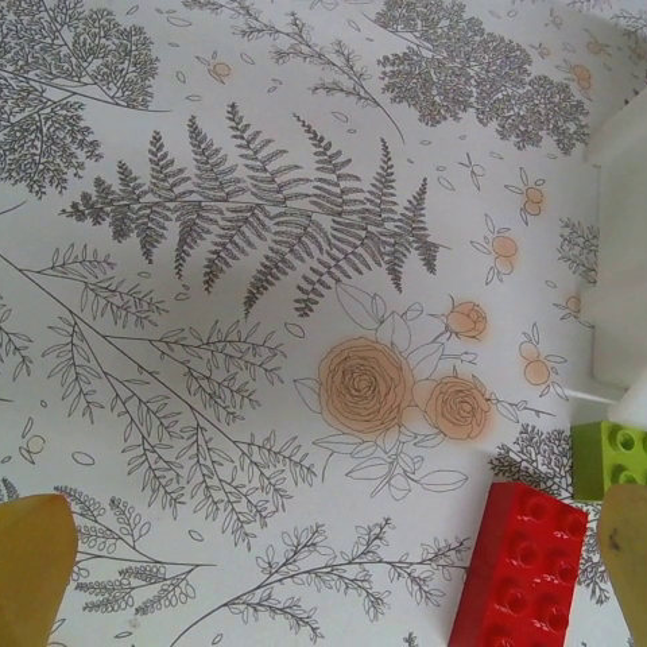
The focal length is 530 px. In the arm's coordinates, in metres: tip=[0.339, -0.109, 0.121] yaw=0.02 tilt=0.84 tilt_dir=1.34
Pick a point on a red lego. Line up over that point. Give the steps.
Red lego: at (523, 573)
Spot straight below the gripper: (259, 517)
Offset right in the image: about 0.092 m
Offset up in the image: about -0.020 m
Image right, in the arm's axes = (cos(yaw), sin(yaw)) = (cos(0.02), sin(0.02)) = (1.000, 0.020)
Image up, in the arm's axes = (-sin(yaw), cos(yaw)) = (-0.020, 1.000)
Move = offset right * image right + offset up * image up = 0.092 * (1.000, 0.020) + (-0.020) * (-0.020, 1.000) = (0.092, -0.018) m
Target = tip + move = (0.339, -0.109) + (0.092, -0.018) = (0.431, -0.127) m
Distance to move = sqrt(0.092^2 + (-0.018)^2) = 0.094 m
Lined up to begin with (within 0.02 m)? 0.094 >= 0.02, so no
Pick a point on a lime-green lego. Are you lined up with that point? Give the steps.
Lime-green lego: at (612, 454)
Spot straight below the gripper: (259, 517)
Offset right in the image: about 0.136 m
Offset up in the image: about 0.021 m
Image right, in the arm's axes = (cos(yaw), sin(yaw)) = (cos(0.02), sin(0.02)) = (1.000, 0.020)
Image up, in the arm's axes = (-sin(yaw), cos(yaw)) = (-0.020, 1.000)
Move = offset right * image right + offset up * image up = 0.136 * (1.000, 0.020) + 0.021 * (-0.020, 1.000) = (0.136, 0.024) m
Target = tip + move = (0.339, -0.109) + (0.136, 0.024) = (0.475, -0.085) m
Distance to move = sqrt(0.136^2 + 0.024^2) = 0.138 m
Lined up (within 0.02 m)? 0.138 >= 0.02, so no
